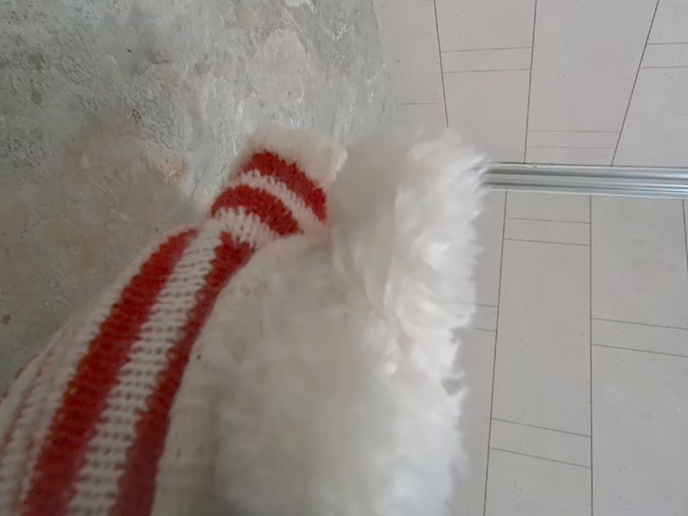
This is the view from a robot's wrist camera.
please estimate depth for point [25, 300]
(A) 8.3 inches
(B) 13.4 inches
(C) 5.2 inches
A
If I'm looking through this camera, how far away is point [436, 382]?
(A) 2.3 inches
(B) 3.6 inches
B
What is the distance between the camera and point [619, 130]?
(A) 12.6 inches
(B) 7.9 inches
(C) 19.9 inches
(D) 31.4 inches
D
Depth reading at point [616, 21]?
(A) 25.2 inches
(B) 12.0 inches
A
So how far is point [666, 226] from point [436, 382]?
(A) 35.4 inches
(B) 67.3 inches
A
Determine whether point [666, 226] or point [250, 113] is closer to the camera.
(A) point [666, 226]
(B) point [250, 113]
B
Estimate the camera's range to point [524, 55].
(A) 27.9 inches
(B) 18.8 inches
(C) 12.6 inches
A
